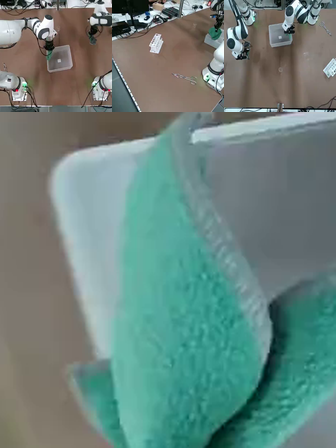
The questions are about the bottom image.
Q: Find out if the green cloth at (209,369) is farther than 25 centimeters from the camera
A: No.
Q: does the camera sit more than 21 centimeters from the point at (241,324)
A: No.
Q: Tell me the distance from the viewpoint to the point at (248,243). Measure in cm. Answer in a sentence.
A: The picture puts the point at (248,243) at a depth of 30.7 centimeters.
Q: The point at (7,415) or the point at (128,236): which one is farther away from the camera? Answer in a sentence.
A: Given the point at (7,415) and the point at (128,236), the farther one from the lens is the point at (7,415).
Q: What is the distance between the green cloth at (209,369) and the point at (248,243), measured point to point in cm? Answer in a sentence.
A: A string stretched from the green cloth at (209,369) to the point at (248,243) would measure 19.3 centimeters.
Q: Looking at this photo, what's the depth of the point at (222,447) in cm? Answer in a sentence.
A: The z-distance from the camera to the point at (222,447) is 12.4 centimeters.
